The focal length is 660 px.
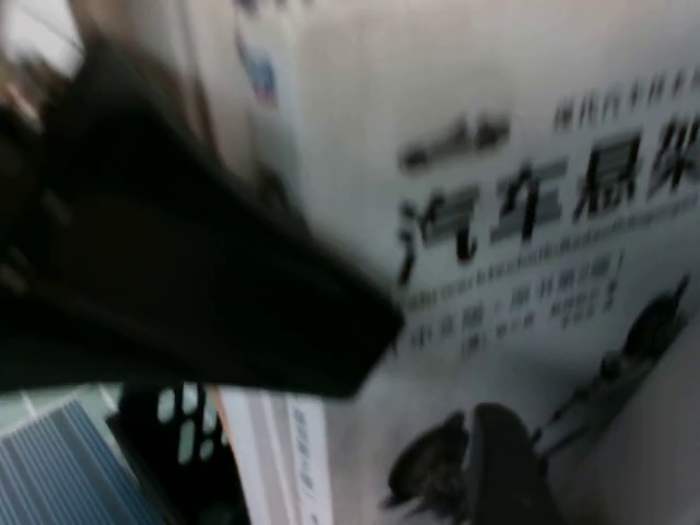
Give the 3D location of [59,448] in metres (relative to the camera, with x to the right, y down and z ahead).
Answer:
(-0.143, 0.091, 0.339)

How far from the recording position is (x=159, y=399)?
0.33m

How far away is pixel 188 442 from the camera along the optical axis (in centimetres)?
31.8

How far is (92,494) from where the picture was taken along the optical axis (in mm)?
318

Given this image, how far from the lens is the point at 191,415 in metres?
0.33

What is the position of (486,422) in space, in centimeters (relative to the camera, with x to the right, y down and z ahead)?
(2.3, 2.4, 10.4)

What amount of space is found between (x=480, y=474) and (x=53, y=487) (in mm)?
293

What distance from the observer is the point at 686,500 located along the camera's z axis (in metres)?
0.12

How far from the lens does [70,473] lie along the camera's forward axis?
12.93 inches

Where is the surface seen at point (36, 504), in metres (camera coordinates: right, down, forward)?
(-0.145, 0.112, 0.316)

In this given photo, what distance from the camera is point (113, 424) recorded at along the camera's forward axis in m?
0.31

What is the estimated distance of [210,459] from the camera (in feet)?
1.03

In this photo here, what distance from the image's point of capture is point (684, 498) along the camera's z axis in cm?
12.2
